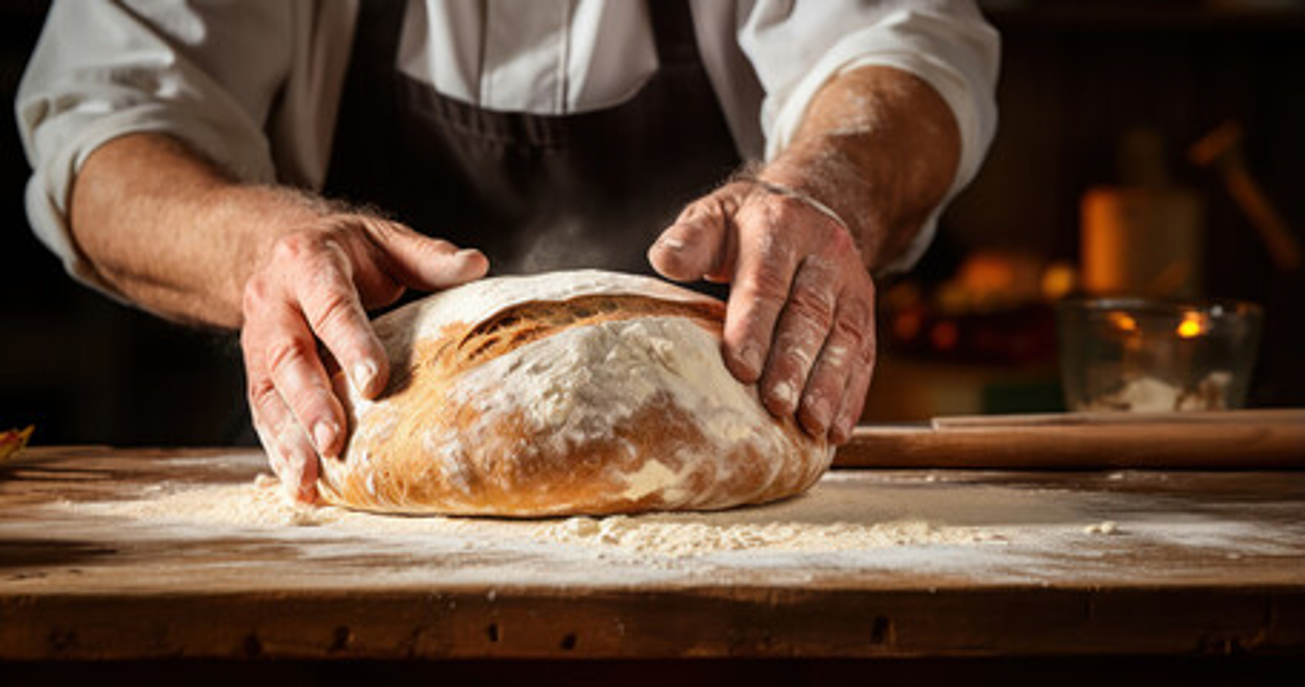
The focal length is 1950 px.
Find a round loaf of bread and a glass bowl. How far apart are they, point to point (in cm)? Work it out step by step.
Round loaf of bread: pixel (565, 405), depth ≈ 106.1 cm
Glass bowl: pixel (1154, 353), depth ≈ 145.1 cm
Difference in the image plane ≈ 42.3 cm
Depth difference = 145.1 - 106.1 = 39.0 cm
Distance = sqrt(difference in the image plane^2 + depth difference^2) = sqrt(42.3^2 + 39.0^2) = 57.5 cm
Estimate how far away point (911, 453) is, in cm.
130.9
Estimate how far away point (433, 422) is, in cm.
108.1
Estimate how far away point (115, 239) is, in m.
1.465
